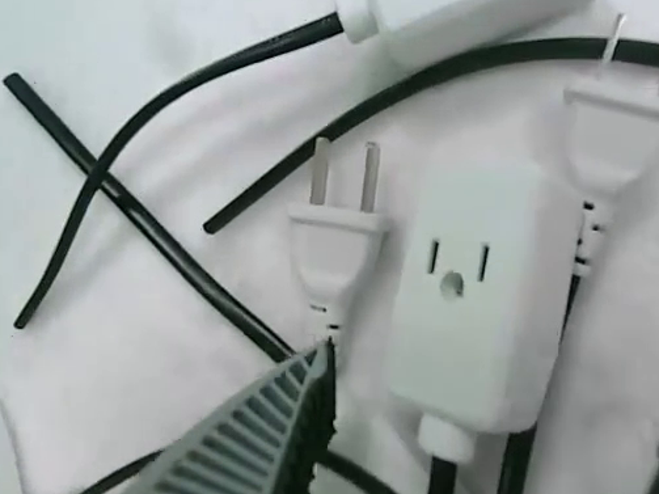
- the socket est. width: 3.2 cm.
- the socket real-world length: 5.8 cm.
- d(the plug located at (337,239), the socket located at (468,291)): 3.6 cm.
